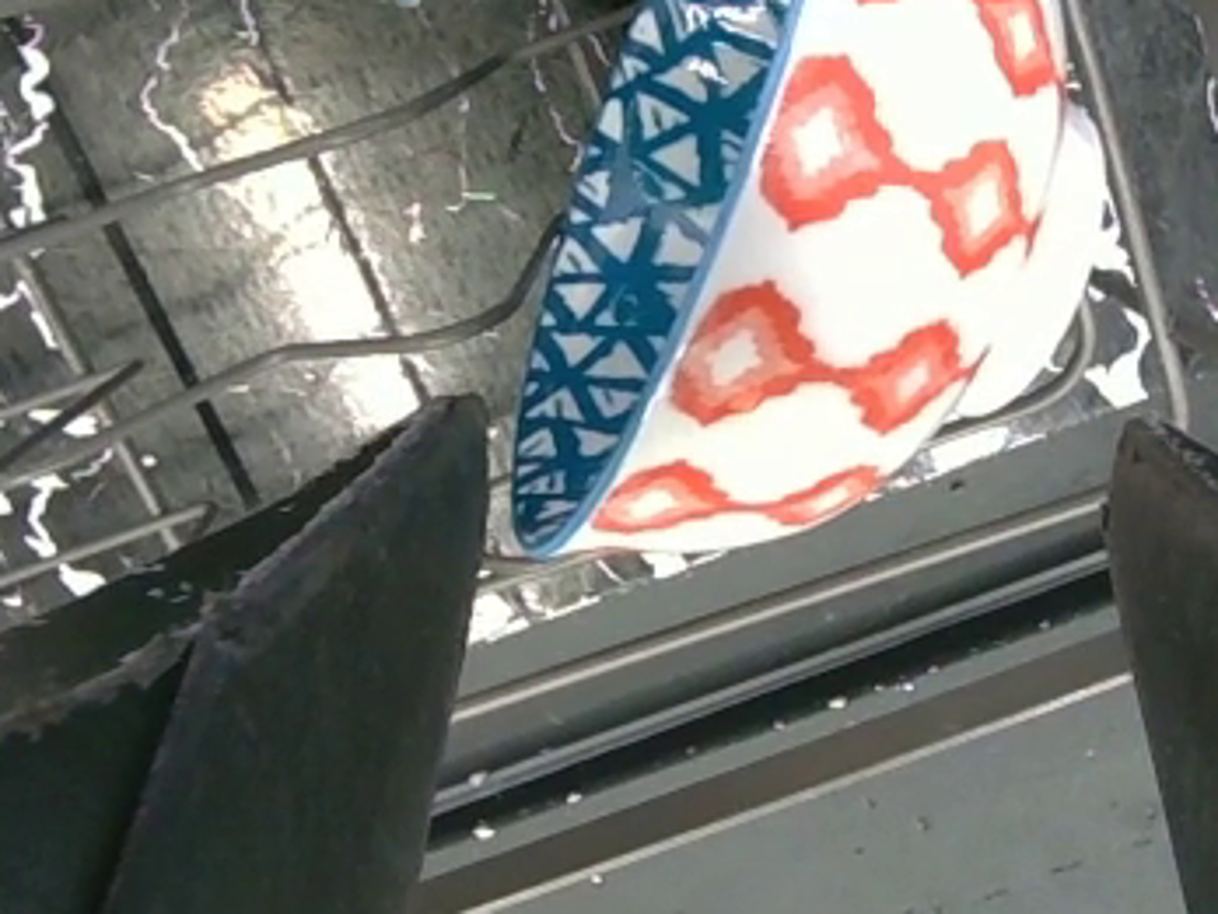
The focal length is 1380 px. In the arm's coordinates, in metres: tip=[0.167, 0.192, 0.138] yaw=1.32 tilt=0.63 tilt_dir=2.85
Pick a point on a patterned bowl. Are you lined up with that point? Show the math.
Patterned bowl: pixel (810, 183)
Going straight down, the gripper lands at: (788, 449)
Gap right in the image ≈ 0.002 m
Gap up in the image ≈ 0.031 m
Image right, in the arm's axes = (cos(yaw), sin(yaw)) = (cos(1.32), sin(1.32)) = (0.248, 0.969)
Image up, in the arm's axes = (-sin(yaw), cos(yaw)) = (-0.969, 0.248)
Move = gap right * image right + gap up * image up = 0.002 * (0.248, 0.969) + 0.031 * (-0.969, 0.248) = (-0.030, 0.010) m
Target = tip + move = (0.167, 0.192) + (-0.030, 0.010) = (0.137, 0.202) m
Length of the move = sqrt((-0.030)^2 + 0.010^2) = 0.032 m
Lined up (within 0.02 m)? 0.032 >= 0.02, so no
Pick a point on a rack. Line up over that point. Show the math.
Rack: pixel (78, 421)
Going straight down, the gripper lands at: (788, 449)
Gap right in the image ≈ -0.142 m
Gap up in the image ≈ -0.041 m, after correcting for the viewing angle (in raw pixels, the point is above the landing spot)
Image right, in the arm's axes = (cos(yaw), sin(yaw)) = (cos(1.32), sin(1.32)) = (0.248, 0.969)
Image up, in the arm's axes = (-sin(yaw), cos(yaw)) = (-0.969, 0.248)
Move = gap right * image right + gap up * image up = -0.142 * (0.248, 0.969) + (-0.041) * (-0.969, 0.248) = (0.005, -0.148) m
Target = tip + move = (0.167, 0.192) + (0.005, -0.148) = (0.172, 0.044) m
Length of the move = sqrt(0.005^2 + (-0.148)^2) = 0.148 m
Lined up before moving (within 0.02 m)? 0.148 >= 0.02, so no
